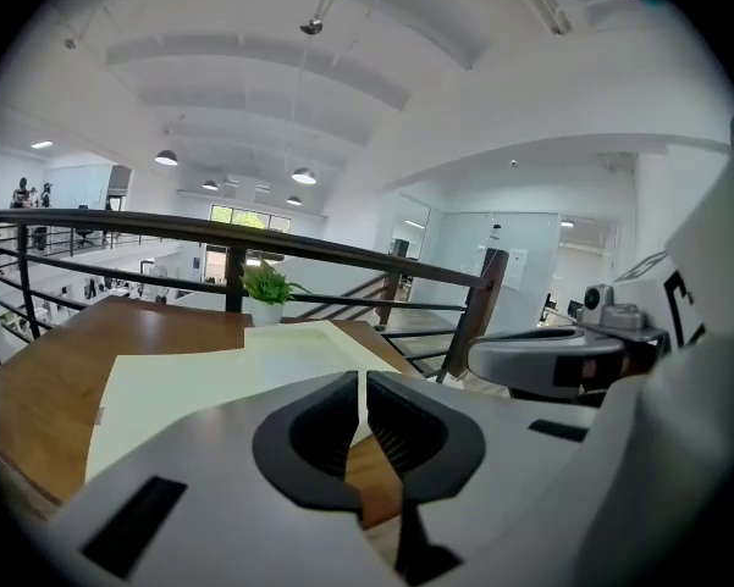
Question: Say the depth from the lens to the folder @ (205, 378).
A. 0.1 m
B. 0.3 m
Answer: B

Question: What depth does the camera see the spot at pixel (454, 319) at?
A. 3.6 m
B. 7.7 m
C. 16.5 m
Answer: A

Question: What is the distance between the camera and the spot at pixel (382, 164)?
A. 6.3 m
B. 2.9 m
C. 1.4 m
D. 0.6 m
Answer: B

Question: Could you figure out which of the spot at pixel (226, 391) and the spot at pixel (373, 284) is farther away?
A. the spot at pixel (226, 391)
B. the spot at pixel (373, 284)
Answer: B

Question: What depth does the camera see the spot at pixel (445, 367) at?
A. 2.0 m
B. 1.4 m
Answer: B

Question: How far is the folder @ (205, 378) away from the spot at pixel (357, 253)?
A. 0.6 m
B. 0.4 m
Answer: A

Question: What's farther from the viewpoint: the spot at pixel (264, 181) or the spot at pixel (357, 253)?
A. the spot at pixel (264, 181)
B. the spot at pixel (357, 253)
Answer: A

